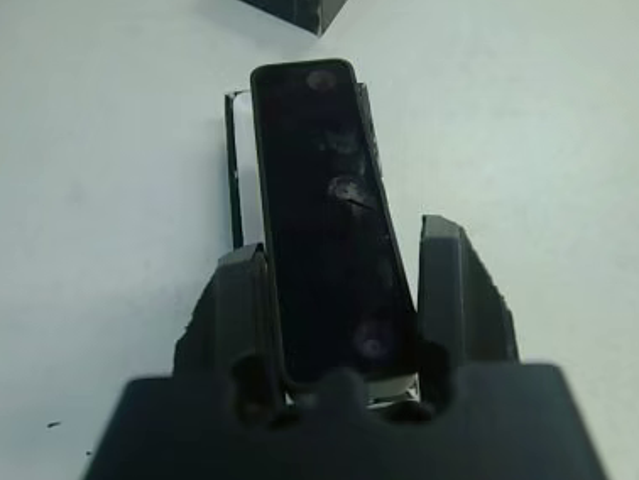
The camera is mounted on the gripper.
Tell me how far into the scene the surface at (300, 146) sits, measured from the camera. Roughly is fine. 13 centimetres
distance camera the box at (239, 156)
Roughly is fine. 17 centimetres
What distance separates the surface at (486, 110) from the camera? Roughly is fine. 20 centimetres
Which sits further from the lens, the surface at (225, 234) or the surface at (83, 44)? the surface at (83, 44)
In this picture, how far from the camera is the surface at (523, 171)? Roughly is fine. 19 centimetres
Tell me the distance from the camera to the surface at (4, 90). Roughly is fine. 20 centimetres
Along the viewing direction, how far away is the surface at (83, 269)? Roughly is fine. 17 centimetres
Estimate how far the surface at (523, 171) lies from the box at (239, 156) in the physical scene. Roughly is fine. 11 centimetres
